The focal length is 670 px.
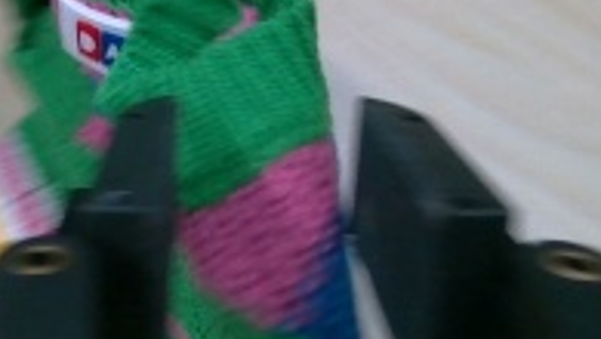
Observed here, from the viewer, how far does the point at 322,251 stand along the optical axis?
0.111 m

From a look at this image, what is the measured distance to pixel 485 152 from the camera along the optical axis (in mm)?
213

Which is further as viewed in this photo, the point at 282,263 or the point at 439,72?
the point at 439,72

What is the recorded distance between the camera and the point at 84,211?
0.237 ft

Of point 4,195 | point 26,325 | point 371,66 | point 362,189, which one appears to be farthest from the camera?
point 371,66

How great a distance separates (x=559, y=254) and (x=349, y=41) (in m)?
0.172

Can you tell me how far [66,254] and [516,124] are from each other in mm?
176

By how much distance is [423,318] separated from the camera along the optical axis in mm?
82

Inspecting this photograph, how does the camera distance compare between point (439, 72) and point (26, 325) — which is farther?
point (439, 72)

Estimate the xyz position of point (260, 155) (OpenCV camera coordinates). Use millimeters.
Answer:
(-7, -2, 112)

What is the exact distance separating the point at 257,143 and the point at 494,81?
13.5cm

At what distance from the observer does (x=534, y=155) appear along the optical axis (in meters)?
0.212

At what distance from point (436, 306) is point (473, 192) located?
1.3cm

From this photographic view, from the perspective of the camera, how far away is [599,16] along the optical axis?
0.775 ft

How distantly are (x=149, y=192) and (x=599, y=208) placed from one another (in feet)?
0.525

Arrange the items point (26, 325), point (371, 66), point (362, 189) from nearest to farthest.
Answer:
point (26, 325), point (362, 189), point (371, 66)

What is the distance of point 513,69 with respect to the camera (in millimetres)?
228

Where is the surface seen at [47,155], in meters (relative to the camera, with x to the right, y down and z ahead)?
(-0.084, -0.004, 0.215)

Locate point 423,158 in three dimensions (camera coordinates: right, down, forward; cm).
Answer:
(1.5, -0.2, 8.9)

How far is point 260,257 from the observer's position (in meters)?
0.112

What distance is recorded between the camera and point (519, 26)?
237 mm

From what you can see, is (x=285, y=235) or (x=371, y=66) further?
(x=371, y=66)
